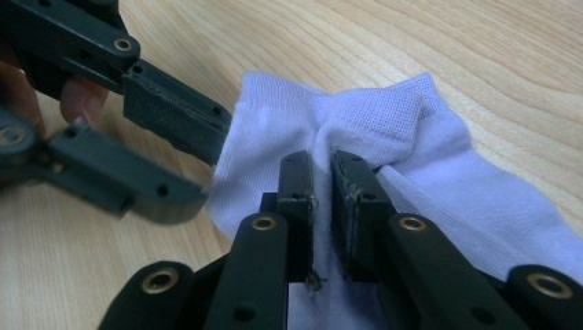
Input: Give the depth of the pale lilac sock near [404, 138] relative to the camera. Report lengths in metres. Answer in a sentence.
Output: The pale lilac sock near [404, 138] has a depth from the camera of 0.089 m.
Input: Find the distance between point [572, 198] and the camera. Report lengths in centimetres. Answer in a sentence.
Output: In this image, the depth of point [572, 198] is roughly 9.2 cm.
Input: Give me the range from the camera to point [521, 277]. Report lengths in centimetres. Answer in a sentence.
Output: The camera is separated from point [521, 277] by 5.4 cm.
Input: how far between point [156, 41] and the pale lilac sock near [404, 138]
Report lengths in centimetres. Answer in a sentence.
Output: A string stretched from point [156, 41] to the pale lilac sock near [404, 138] would measure 18.1 cm.
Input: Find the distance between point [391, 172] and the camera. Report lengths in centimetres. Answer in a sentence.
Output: Point [391, 172] lies at roughly 9.1 cm from the camera.
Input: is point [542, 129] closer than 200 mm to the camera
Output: Yep
